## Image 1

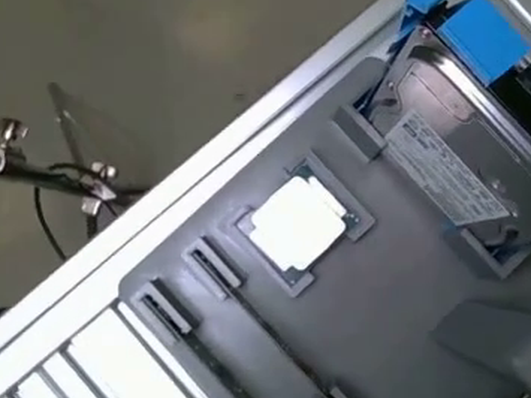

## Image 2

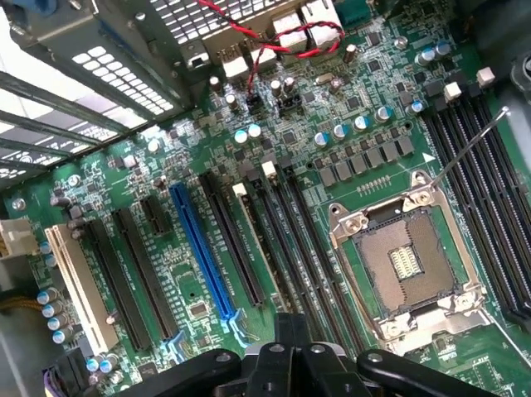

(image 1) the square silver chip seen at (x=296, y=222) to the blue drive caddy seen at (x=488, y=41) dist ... 6.3 in
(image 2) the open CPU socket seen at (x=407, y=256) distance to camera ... 8.1 in
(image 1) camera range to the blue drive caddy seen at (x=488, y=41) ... 7.7 in
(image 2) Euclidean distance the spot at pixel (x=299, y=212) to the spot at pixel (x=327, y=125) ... 2.3 in
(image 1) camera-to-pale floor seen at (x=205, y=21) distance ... 49.6 in
